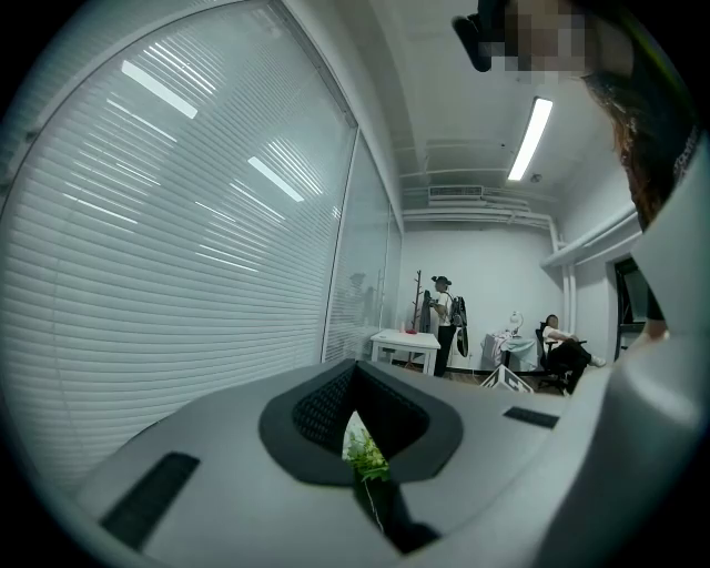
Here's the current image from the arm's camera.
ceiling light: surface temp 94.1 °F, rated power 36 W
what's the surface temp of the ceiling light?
The ceiling light's surface temp is 94.1 °F.

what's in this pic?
A fisheye view of a white room with large windows covered by blinds, a few people, some tables, and a dark gripper-like part with green foliage showing in its opening.

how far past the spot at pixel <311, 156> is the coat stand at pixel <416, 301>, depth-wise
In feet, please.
6.0 feet.

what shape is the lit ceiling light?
Long, thin rectangle

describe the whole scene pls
It's a wide fisheye shot of a white-walled room, with glass and horizontal blinds along the left and a bright strip light on the ceiling. At the back, someone in a dark hat with a backpack stands by a white table, and another person sits in a chair on the right. A grey surface with a dark textured piece and some green foliage fills the foreground, and a person with a blurred face leans in at the top right.

